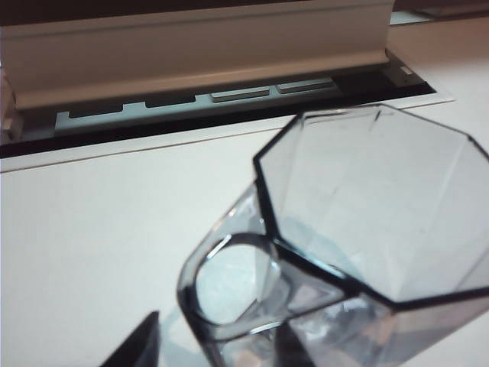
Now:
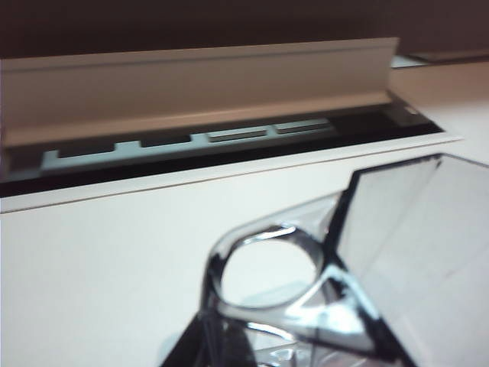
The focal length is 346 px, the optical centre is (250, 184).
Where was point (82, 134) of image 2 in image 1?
[90, 96]
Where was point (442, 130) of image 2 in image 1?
[435, 91]
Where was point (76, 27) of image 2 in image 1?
out of view
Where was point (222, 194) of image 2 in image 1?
[221, 153]
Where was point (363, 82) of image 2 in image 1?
[362, 41]
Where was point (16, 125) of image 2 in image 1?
[27, 87]
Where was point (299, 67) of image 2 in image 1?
[298, 27]
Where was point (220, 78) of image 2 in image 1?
[219, 39]
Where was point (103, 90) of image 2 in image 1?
[107, 52]
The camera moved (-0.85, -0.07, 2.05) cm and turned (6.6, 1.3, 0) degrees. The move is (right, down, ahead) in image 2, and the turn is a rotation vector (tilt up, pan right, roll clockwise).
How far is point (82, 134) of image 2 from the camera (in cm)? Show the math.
In image 1: (90, 96)
Lens distortion: small
Corrected for the turn = (90, 96) rotated by (-6.6, -1.3, 0) degrees = (84, 137)
Parallax in y = 137 - 134 = 3 px, too small to triangulate
Depth ≈ 29.5 cm
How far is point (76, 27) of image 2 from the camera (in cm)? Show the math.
In image 1: out of view, so can't triangulate
Depth ≈ 29.5 cm
